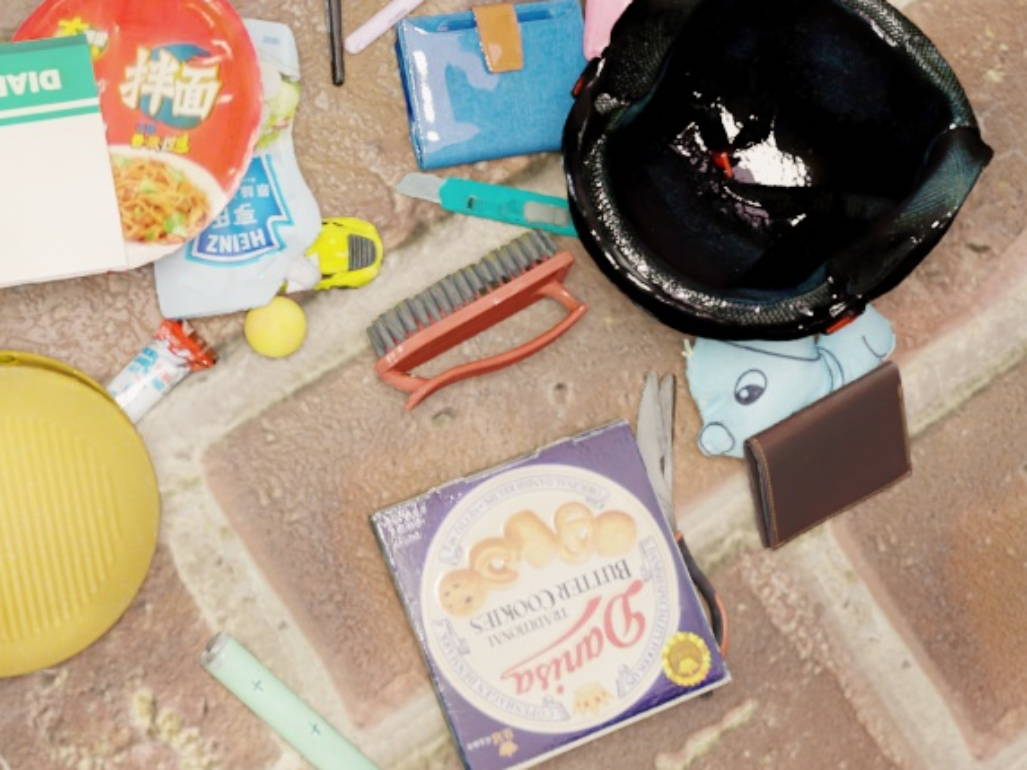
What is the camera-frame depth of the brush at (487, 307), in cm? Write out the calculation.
Edges: (375, 371), (572, 265)
True span across the view ≈ 14.7 cm
Span in the image = √((572 - 375)² + (371 - 265)²) = 224 px
Focal length ≈ 1650 px
Depth = focal length × true span / span in the image = 1650 × 14.7 / 224 = 108.3 cm
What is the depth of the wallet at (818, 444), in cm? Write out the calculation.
Edges: (894, 362), (765, 547)
True span across the view ≈ 15.2 cm
Span in the image = √((894 - 765)² + (547 - 362)²) = 226 px
Depth = focal length × true span / span in the image = 1650 × 15.2 / 226 = 111.0 cm
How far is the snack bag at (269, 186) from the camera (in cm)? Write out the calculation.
Edges: (246, 19), (246, 311)
True span across the view ≈ 18.9 cm
Span in the image = 311 - 19 = 292 px
Depth = focal length × true span / span in the image = 1650 × 18.9 / 292 = 106.8 cm
